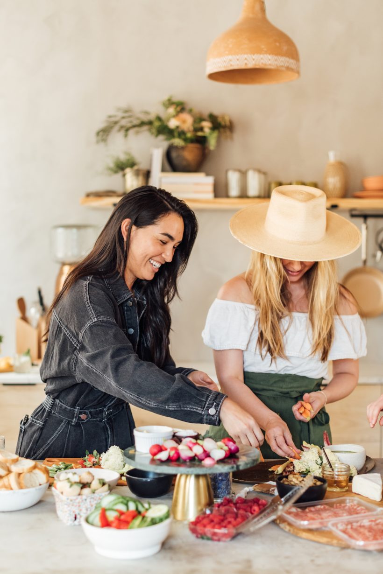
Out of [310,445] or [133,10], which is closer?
[310,445]

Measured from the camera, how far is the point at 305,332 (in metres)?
2.25

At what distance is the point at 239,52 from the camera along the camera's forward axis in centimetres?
225

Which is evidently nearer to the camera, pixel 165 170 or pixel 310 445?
pixel 310 445

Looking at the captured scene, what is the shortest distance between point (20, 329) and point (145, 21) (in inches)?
77.7

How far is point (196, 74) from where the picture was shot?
381cm

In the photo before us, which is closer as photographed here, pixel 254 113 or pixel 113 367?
pixel 113 367

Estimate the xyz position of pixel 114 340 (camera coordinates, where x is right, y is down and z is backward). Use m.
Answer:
(-0.20, 0.14, -1.66)

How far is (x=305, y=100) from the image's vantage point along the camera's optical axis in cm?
387

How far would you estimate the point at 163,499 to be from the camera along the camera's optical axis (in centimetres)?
154

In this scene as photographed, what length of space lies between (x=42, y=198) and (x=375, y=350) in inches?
87.9

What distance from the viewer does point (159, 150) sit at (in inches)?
142

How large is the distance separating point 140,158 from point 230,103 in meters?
0.64

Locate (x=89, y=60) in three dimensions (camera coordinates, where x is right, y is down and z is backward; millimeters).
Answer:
(-608, -1354, -3785)

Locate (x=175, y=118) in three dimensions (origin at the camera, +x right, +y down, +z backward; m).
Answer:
(-0.09, -0.94, -3.54)

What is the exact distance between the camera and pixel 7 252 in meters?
3.83

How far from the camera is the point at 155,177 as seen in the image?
361 centimetres

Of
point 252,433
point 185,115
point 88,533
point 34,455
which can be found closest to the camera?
point 88,533

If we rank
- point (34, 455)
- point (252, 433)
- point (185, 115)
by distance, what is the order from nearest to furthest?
point (252, 433) → point (34, 455) → point (185, 115)

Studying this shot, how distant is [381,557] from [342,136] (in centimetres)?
307

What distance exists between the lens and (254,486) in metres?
1.61

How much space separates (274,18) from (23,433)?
2908 millimetres

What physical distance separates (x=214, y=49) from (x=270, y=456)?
148 centimetres
